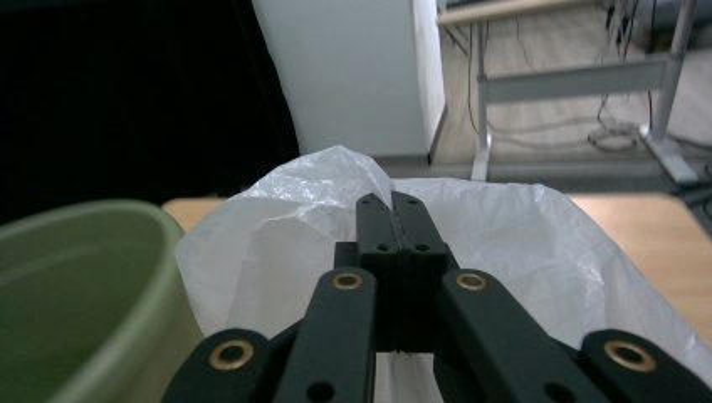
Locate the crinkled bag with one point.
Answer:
[519, 244]

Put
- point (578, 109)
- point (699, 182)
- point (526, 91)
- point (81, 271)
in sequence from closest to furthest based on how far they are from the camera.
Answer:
point (81, 271), point (699, 182), point (526, 91), point (578, 109)

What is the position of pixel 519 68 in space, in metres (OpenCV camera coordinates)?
(1.360, -1.098, 3.003)

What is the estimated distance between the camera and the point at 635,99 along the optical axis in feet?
6.744

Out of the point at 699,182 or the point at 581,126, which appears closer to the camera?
the point at 699,182

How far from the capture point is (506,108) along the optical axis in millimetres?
2360

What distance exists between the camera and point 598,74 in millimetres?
1580

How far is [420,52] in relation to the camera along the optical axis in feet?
5.766

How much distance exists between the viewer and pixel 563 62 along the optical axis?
288.0 centimetres

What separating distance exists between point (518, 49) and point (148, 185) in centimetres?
342.9

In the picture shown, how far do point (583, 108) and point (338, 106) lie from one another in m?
1.438

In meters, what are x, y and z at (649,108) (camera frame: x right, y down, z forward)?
(1.587, -0.500, 1.956)

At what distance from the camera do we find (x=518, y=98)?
173.3cm

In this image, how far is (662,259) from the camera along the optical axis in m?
0.353

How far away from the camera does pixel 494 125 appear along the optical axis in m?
2.188

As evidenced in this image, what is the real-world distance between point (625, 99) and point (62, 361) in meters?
2.632

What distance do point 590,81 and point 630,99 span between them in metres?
0.711

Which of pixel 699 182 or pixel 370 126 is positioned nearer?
pixel 699 182
